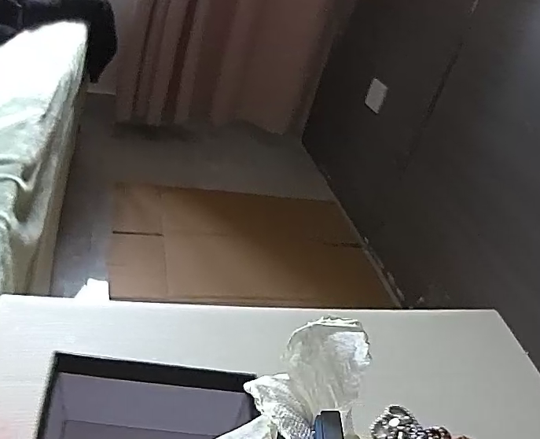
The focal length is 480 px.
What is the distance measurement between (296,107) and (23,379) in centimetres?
157.0

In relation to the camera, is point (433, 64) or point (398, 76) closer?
point (433, 64)

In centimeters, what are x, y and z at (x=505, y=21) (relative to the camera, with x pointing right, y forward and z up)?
(48.6, 89.3, 44.5)

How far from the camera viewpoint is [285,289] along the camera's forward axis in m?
1.11

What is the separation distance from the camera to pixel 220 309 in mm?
353

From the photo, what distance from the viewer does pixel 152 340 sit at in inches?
12.22

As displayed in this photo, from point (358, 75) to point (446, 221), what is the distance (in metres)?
0.65

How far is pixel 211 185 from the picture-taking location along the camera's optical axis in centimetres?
143.1

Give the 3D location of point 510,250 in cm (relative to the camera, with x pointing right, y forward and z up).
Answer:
(45.6, 84.1, -4.7)

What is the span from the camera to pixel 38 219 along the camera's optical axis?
1.999 ft

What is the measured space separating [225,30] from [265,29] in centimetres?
13.1

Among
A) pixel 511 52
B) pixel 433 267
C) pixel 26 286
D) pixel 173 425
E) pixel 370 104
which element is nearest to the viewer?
pixel 173 425

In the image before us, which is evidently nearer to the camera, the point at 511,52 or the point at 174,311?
the point at 174,311

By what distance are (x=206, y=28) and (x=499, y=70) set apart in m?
0.93

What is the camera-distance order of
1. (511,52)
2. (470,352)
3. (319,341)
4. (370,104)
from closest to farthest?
(319,341) < (470,352) < (511,52) < (370,104)

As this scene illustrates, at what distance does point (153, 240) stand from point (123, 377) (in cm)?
94.8

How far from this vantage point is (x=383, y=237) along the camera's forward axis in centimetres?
127.0

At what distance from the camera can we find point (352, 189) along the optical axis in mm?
1454

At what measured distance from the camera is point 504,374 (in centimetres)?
36.1

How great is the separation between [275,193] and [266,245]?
0.28 metres

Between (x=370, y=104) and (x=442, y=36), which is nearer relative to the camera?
(x=442, y=36)

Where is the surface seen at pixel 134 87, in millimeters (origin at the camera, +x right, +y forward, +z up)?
(-444, 1507, 440)

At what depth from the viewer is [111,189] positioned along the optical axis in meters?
1.29
